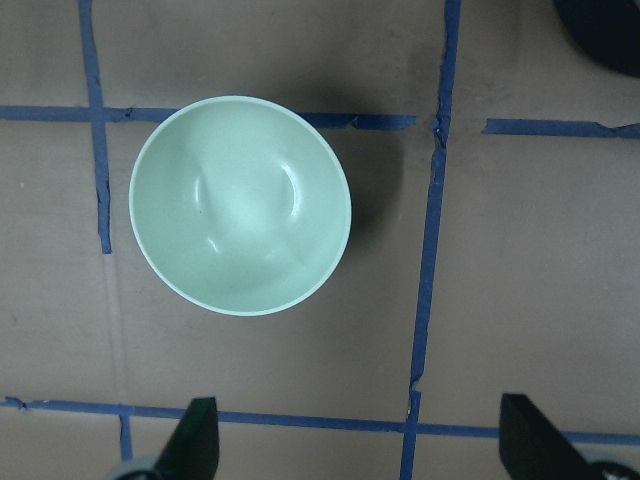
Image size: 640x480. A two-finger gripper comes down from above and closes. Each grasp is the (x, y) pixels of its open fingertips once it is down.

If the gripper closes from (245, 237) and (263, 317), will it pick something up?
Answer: Yes

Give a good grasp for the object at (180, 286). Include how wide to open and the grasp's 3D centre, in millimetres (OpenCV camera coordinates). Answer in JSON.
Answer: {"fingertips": [[249, 210], [356, 157]], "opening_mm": 80, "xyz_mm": [-16, -35, 306]}

